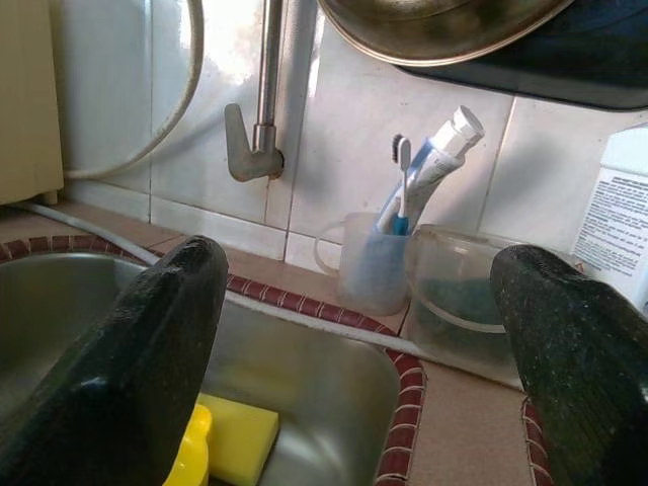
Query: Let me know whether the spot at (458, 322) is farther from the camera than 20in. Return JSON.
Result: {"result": false}
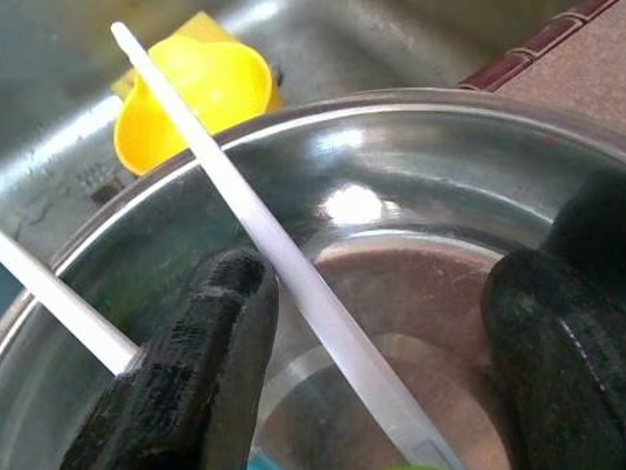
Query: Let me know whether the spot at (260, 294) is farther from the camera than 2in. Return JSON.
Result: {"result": true}
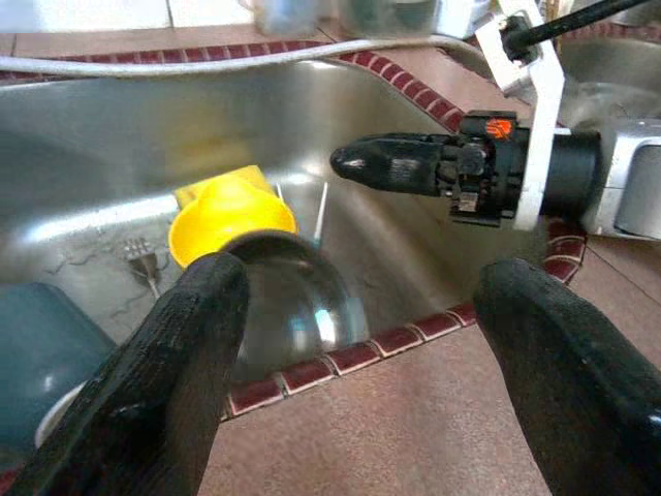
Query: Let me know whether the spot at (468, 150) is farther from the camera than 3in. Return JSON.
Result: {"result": true}
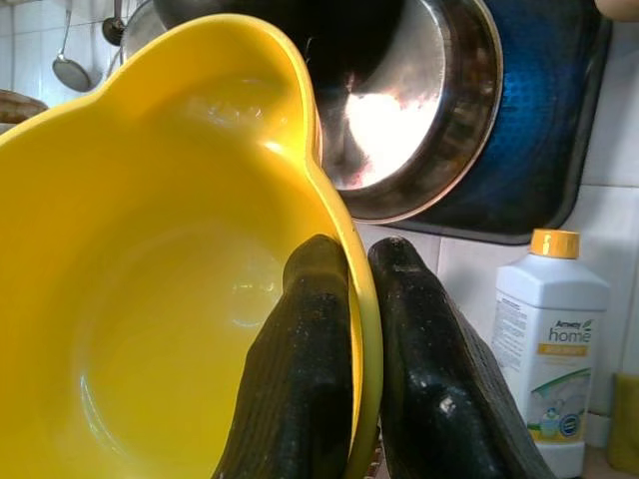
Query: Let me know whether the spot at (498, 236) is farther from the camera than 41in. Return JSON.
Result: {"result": false}
